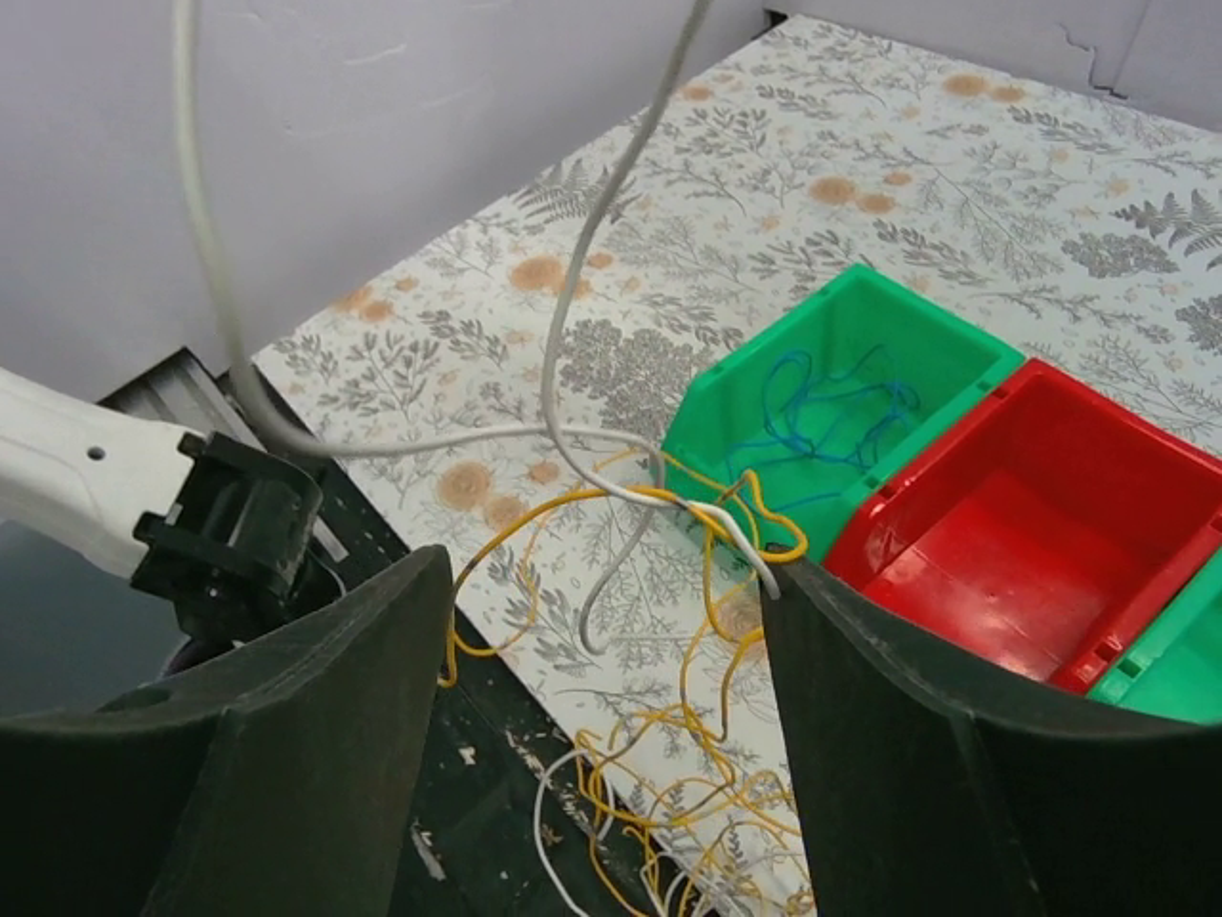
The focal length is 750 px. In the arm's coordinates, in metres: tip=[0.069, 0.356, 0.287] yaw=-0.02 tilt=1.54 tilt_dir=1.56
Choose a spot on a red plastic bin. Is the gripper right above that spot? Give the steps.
Red plastic bin: at (1041, 533)
Going straight down, the gripper lands at: (710, 849)
Error right in the picture ~ 0.200 m
Error up in the picture ~ 0.156 m
Picture right, in the arm's axes = (cos(yaw), sin(yaw)) = (cos(-0.02), sin(-0.02)) = (1.000, -0.020)
Picture up, in the arm's axes = (-sin(yaw), cos(yaw)) = (0.020, 1.000)
Move = error right * picture right + error up * picture up = 0.200 * (1.000, -0.020) + 0.156 * (0.020, 1.000) = (0.203, 0.152) m
Goal = tip + move = (0.069, 0.356) + (0.203, 0.152) = (0.272, 0.508) m
Distance to move = sqrt(0.203**2 + 0.152**2) = 0.254 m
Lined up (within 0.02 m)? 0.254 >= 0.02, so no
